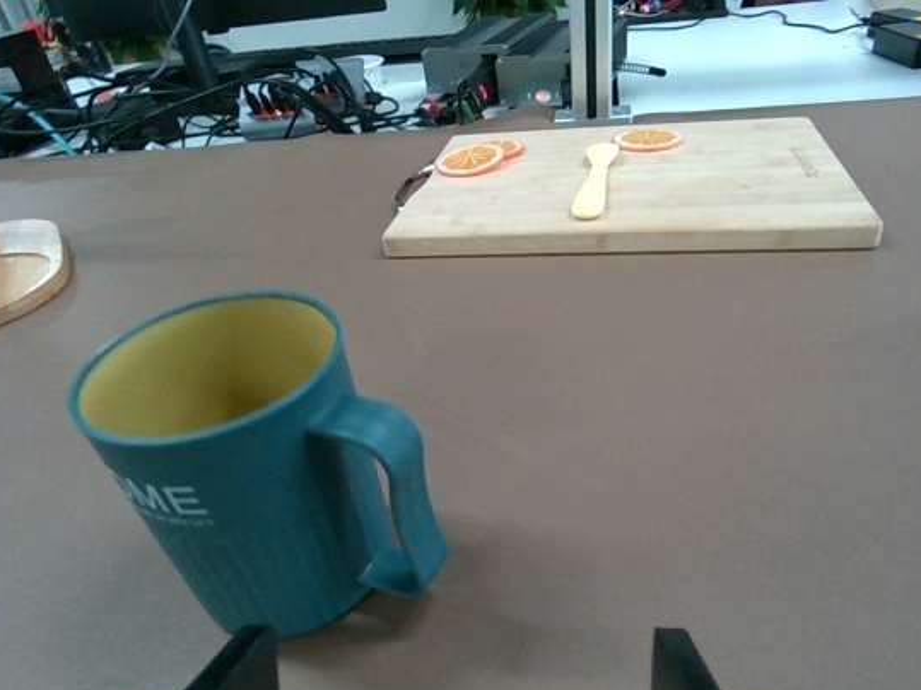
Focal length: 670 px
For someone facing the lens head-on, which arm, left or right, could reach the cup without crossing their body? right
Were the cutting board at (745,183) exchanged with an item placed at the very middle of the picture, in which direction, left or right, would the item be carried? right
